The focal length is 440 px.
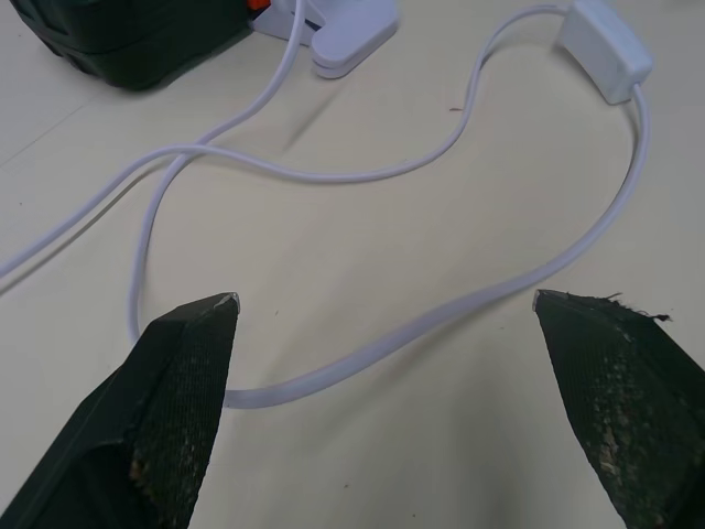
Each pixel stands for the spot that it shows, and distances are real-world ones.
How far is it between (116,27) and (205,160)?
0.098 metres

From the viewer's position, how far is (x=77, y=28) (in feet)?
0.803

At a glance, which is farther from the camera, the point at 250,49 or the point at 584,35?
the point at 250,49

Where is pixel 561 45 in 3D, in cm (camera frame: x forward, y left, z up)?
(25.1, -12.2, 12.9)

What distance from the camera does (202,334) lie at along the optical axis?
0.079m

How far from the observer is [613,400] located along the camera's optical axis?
0.239 ft

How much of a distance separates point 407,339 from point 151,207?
150 mm

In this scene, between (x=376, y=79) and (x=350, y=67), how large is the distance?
0.063 feet

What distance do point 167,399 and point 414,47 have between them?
0.266 m

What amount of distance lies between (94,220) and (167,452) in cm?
20.2

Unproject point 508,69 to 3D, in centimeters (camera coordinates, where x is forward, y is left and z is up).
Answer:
(24.7, -8.9, 11.3)

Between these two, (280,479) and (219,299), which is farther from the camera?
(280,479)

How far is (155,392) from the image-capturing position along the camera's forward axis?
0.062m

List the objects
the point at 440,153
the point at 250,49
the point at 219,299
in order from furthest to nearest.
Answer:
the point at 250,49 > the point at 440,153 > the point at 219,299

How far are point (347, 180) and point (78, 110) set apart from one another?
20.6cm

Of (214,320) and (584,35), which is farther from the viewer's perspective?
(584,35)

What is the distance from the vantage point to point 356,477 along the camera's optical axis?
139 mm

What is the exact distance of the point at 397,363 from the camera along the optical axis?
0.162 metres

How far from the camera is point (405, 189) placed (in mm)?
212

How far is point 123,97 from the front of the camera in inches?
11.43

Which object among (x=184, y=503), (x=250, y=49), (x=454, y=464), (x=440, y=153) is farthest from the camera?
(x=250, y=49)

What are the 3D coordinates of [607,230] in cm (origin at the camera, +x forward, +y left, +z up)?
(18.2, -10.8, 1.5)

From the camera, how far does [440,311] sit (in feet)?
0.563
